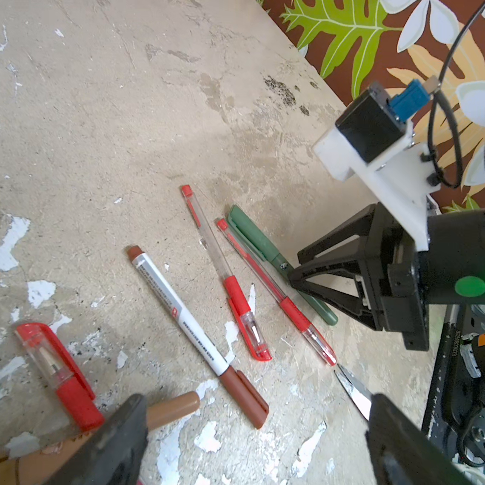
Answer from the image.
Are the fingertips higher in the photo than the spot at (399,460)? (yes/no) yes
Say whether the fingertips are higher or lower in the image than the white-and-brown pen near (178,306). lower
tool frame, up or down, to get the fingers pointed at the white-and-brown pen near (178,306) down
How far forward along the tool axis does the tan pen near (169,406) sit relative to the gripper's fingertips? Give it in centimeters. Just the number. 3.9
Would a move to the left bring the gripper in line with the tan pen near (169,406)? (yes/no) yes
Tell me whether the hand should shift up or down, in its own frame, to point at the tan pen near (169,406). down
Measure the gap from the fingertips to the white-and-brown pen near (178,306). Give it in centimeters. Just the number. 11.0
